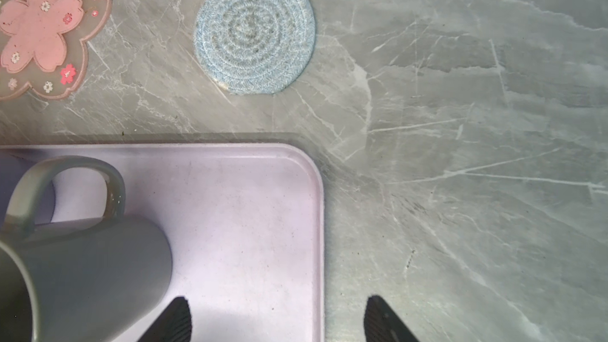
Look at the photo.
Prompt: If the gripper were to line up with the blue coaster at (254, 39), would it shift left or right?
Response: From what I can see, left.

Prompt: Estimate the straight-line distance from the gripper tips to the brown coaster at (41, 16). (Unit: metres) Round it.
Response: 0.35 m in a straight line.

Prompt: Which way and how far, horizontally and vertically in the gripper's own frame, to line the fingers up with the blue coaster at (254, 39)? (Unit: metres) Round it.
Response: Shift 0.02 m to the left and 0.05 m up.

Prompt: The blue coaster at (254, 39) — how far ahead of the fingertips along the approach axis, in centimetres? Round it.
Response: Something like 19 cm.

